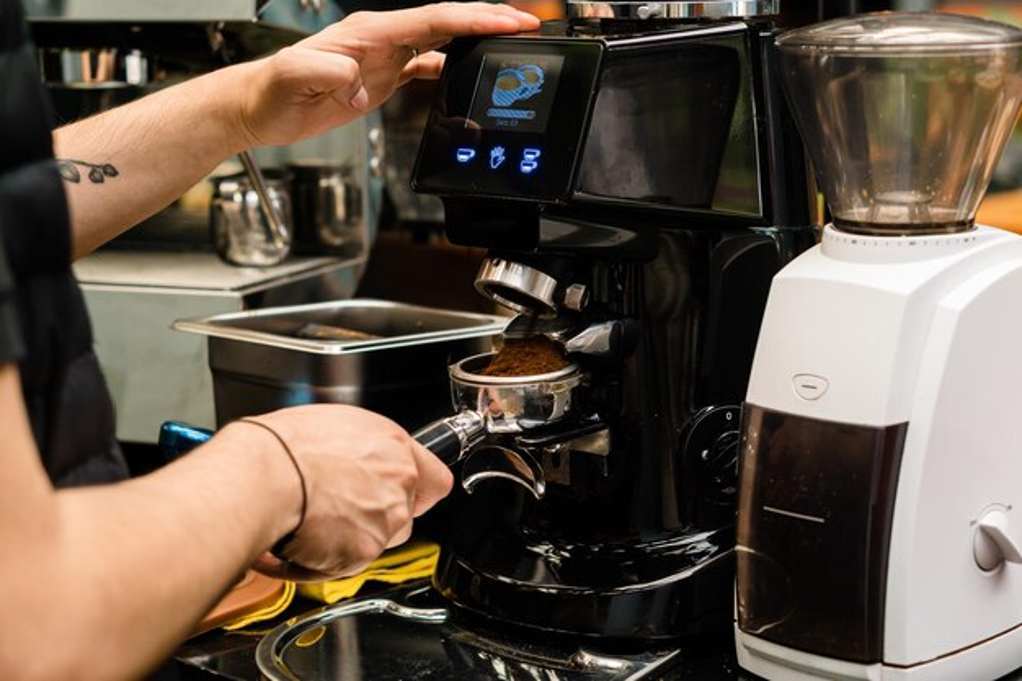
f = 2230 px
Prompt: How long is the black bracelet at 301,477 from one end to the other?
[a] 6 centimetres [b] 4 centimetres [c] 20 centimetres [d] 11 centimetres
Response: a

Prompt: How distant is the yellow cloth at 379,572 from the stainless steel container at 340,358?
[a] 16 centimetres [b] 33 centimetres [c] 69 centimetres
Response: a

Prompt: How far into the scene is the yellow cloth at 379,572, counting from the camera?
[a] 314 centimetres [b] 158 centimetres
Response: b

